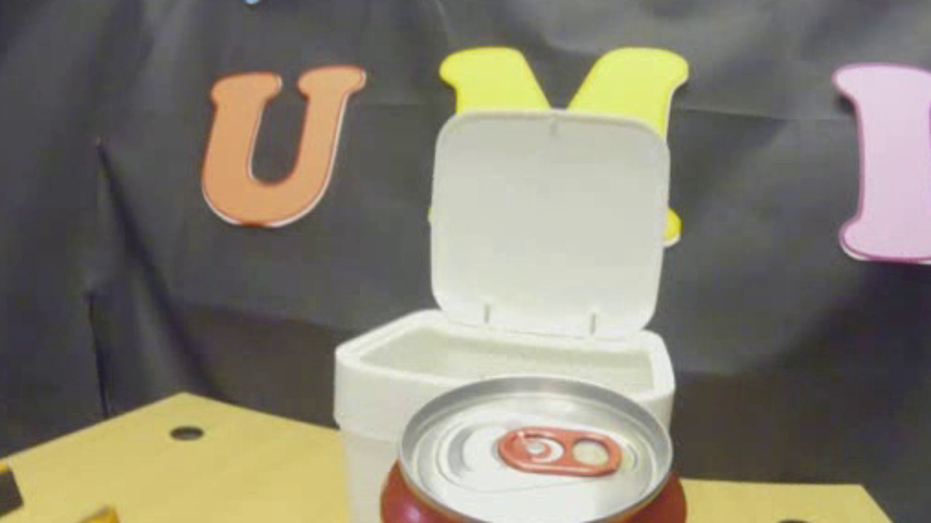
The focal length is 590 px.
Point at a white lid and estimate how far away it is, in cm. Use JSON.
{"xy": [548, 182], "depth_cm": 47.0}
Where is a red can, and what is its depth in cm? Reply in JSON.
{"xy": [531, 498], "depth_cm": 9.7}
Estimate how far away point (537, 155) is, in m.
0.465
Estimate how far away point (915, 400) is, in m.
0.687
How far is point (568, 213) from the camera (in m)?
0.472
